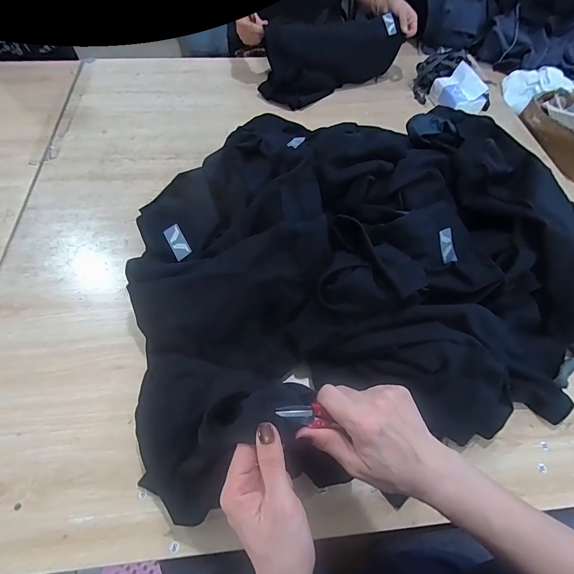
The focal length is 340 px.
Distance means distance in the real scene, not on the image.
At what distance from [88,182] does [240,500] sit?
0.721 m

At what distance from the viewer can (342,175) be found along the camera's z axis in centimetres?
49.2

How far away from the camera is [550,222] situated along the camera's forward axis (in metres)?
0.461

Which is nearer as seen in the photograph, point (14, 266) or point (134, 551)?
point (134, 551)

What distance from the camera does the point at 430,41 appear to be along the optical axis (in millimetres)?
1066

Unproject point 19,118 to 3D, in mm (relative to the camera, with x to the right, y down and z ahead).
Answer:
(-639, -405, 801)

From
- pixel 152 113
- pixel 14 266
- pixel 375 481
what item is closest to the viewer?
pixel 375 481

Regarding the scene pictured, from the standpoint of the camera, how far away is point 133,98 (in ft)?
2.824

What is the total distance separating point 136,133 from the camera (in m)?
0.793

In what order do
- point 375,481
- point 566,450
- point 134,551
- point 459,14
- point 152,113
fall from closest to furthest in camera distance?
point 375,481 → point 134,551 → point 566,450 → point 152,113 → point 459,14

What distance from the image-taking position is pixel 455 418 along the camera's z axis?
1.515 feet

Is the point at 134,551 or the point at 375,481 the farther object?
the point at 134,551

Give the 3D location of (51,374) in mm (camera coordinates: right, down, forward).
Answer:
(-356, 132, 510)

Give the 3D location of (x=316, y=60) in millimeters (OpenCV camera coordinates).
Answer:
(76, -583, 856)

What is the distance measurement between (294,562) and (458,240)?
46.9 cm

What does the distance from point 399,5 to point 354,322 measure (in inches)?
33.82

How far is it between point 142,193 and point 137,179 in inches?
1.88

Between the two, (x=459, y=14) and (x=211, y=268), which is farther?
(x=459, y=14)

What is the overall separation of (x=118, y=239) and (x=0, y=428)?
34.8 centimetres

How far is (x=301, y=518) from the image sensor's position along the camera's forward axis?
0.801 ft

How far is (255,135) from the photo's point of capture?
1.757 ft

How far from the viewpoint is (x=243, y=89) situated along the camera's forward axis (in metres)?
0.895

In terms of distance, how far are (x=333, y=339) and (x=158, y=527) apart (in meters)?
0.324
